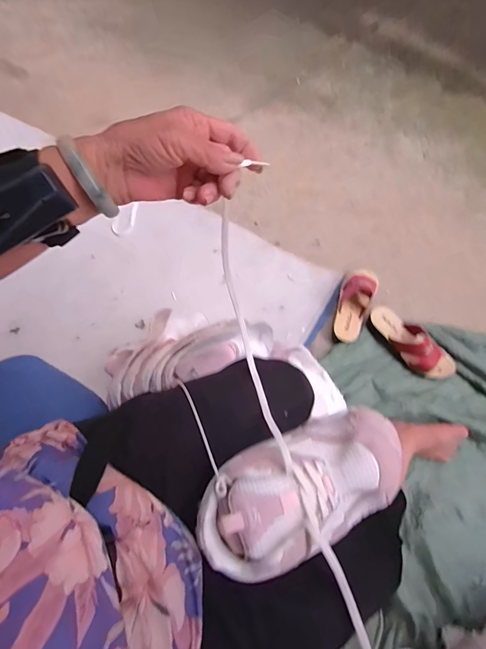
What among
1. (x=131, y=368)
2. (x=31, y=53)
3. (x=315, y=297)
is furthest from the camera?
(x=31, y=53)

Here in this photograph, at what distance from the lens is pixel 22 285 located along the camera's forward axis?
0.927m

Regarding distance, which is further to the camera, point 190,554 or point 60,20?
point 60,20

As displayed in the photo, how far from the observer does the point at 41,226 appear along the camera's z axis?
0.776 feet

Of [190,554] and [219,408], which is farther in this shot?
[219,408]

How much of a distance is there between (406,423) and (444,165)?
0.866 metres

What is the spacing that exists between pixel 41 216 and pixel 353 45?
175.1cm

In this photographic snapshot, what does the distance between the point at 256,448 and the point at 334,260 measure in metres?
0.716

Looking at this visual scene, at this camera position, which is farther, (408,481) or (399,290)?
(399,290)

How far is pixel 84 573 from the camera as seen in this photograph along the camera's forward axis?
0.728 ft

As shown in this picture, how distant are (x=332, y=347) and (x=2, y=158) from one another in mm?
741

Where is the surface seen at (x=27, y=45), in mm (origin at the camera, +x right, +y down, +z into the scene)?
(-812, -1050, 1286)

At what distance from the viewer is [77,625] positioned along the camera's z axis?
0.652 ft

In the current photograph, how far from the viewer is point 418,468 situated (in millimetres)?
768

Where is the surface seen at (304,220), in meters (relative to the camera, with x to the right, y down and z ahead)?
(0.186, -0.313, 1.028)

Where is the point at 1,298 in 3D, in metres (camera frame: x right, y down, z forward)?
(-0.635, -0.067, 0.898)

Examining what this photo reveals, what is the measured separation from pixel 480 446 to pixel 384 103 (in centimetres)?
119.3

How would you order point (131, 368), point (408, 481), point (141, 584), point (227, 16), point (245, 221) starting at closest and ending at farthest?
point (141, 584) < point (131, 368) < point (408, 481) < point (245, 221) < point (227, 16)

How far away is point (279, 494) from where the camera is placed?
363mm

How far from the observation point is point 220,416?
1.434 feet

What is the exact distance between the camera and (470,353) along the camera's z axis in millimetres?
832

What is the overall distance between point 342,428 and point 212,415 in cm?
16.4

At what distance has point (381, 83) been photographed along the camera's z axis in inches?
52.13
